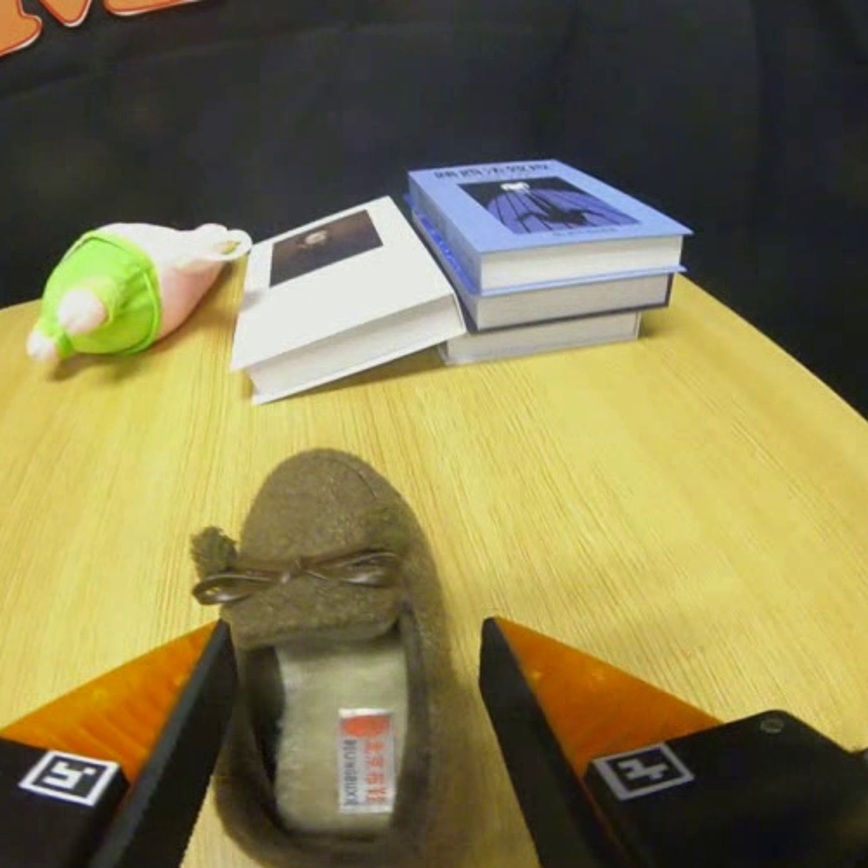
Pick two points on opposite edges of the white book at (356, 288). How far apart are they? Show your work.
Real size ≈ 16.0 cm
Edge pixels: (236, 331), (436, 261)
Size in pixels = √((436 − 236)² + (331 − 261)²) = 212 px
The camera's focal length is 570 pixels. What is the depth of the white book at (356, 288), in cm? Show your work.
Depth = focal length × real size ÷ size in pixels = 570 × 16.0 ÷ 212 = 43.0 cm
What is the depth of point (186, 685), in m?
0.106
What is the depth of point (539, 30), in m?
0.556
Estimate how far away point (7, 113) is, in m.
0.551
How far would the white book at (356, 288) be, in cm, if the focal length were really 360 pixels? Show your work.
Depth = focal length × real size ÷ size in pixels = 360 × 16.0 ÷ 212 = 27.2 cm
